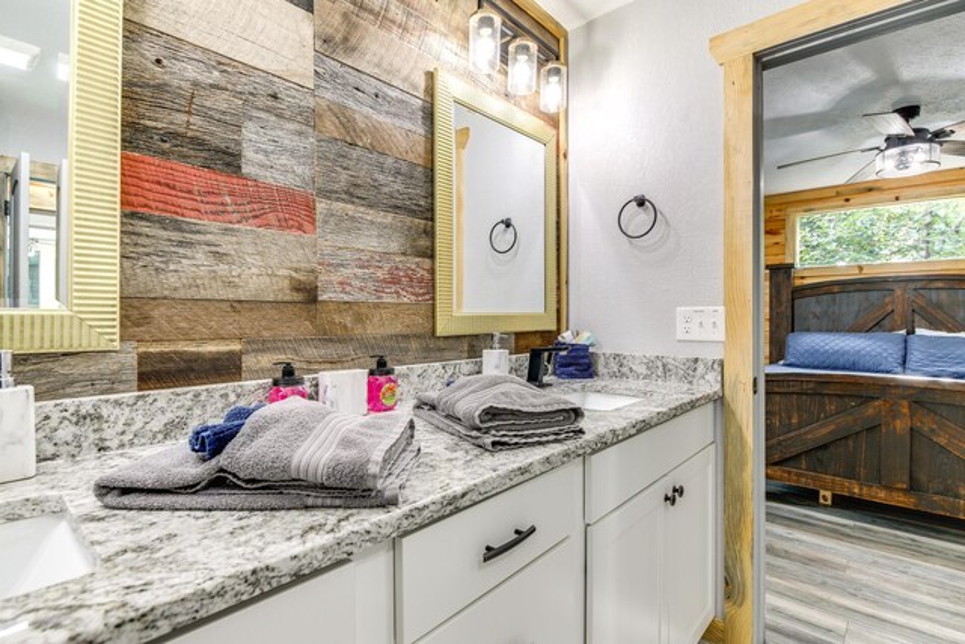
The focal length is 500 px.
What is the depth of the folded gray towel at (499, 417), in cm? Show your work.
Opposite edges: (415, 411), (584, 411)
Real size ≈ 34.9 cm
Size in the image = 584 - 415 = 169 px
Depth = focal length × real size / size in the image = 500 × 34.9 / 169 = 103.3 cm
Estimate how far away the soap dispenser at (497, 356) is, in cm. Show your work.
Opposite edges: (495, 332), (495, 374)
Real size ≈ 13.6 cm
Size in the image = 374 - 332 = 42 px
Depth = focal length × real size / size in the image = 500 × 13.6 / 42 = 161.9 cm
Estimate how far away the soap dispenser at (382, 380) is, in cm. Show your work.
Opposite edges: (382, 354), (381, 412)
Real size ≈ 14.1 cm
Size in the image = √((382 - 381)² + (412 - 354)²) = 58 px
Depth = focal length × real size / size in the image = 500 × 14.1 / 58 = 121.6 cm
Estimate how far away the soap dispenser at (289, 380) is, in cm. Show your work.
Opposite edges: (285, 361), (285, 399)
Real size ≈ 7.9 cm
Size in the image = 399 - 361 = 38 px
Depth = focal length × real size / size in the image = 500 × 7.9 / 38 = 103.9 cm
